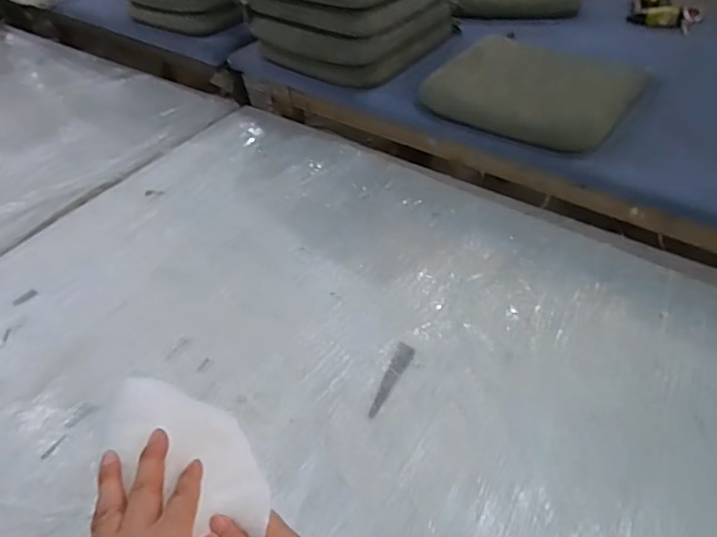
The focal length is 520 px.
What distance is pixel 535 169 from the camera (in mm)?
1194

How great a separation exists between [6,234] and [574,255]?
1322 mm

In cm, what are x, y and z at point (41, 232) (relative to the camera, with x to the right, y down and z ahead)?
(-76.9, -8.8, 127.3)

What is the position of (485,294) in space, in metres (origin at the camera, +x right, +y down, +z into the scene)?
(0.249, 0.052, 1.023)

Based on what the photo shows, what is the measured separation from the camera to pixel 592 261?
3.561ft

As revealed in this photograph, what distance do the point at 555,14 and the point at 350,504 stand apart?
4.970 ft

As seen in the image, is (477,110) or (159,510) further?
(477,110)

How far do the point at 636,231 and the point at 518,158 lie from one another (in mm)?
299

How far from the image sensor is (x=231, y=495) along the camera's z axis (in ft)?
1.621

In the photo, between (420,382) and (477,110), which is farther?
(477,110)

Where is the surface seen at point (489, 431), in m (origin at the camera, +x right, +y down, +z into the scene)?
(0.212, 0.264, 0.848)

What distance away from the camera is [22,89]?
189.2 cm

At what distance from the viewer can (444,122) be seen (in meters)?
1.277

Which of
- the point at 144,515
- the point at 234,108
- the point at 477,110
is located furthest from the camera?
the point at 234,108

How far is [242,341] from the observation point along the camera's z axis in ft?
3.304

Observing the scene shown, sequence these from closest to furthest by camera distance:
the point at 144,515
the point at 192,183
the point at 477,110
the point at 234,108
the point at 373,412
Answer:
the point at 144,515
the point at 373,412
the point at 477,110
the point at 192,183
the point at 234,108

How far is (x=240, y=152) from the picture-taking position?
1.457 meters

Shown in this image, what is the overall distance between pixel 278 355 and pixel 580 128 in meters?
0.751

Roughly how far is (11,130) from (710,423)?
6.476 ft

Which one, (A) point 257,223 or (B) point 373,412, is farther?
(A) point 257,223

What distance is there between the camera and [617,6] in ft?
5.127

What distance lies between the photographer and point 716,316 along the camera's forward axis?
965 mm

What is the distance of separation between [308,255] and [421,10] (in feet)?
2.353
